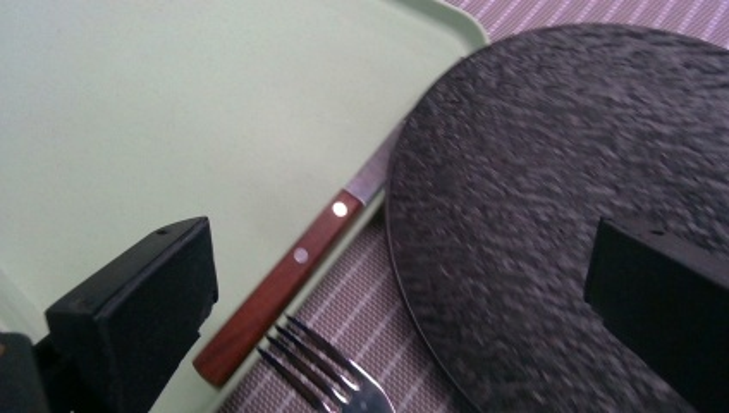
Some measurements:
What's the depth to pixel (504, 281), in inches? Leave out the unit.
6.1

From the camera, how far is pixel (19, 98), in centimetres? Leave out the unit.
22.2

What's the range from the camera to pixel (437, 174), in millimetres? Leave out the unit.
171

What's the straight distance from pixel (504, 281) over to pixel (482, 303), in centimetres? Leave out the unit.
1.5

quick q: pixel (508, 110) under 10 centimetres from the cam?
No

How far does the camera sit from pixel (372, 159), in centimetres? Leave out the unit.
18.8

